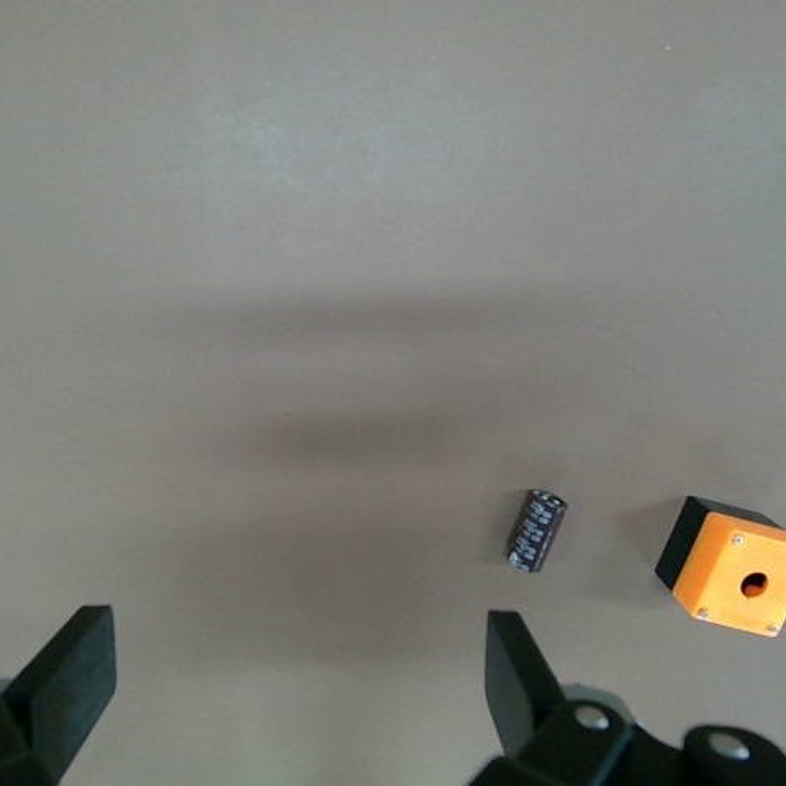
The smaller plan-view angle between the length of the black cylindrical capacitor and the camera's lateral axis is 68°.
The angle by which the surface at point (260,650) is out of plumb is 90°.
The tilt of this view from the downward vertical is 16°.
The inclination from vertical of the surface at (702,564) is 2°.
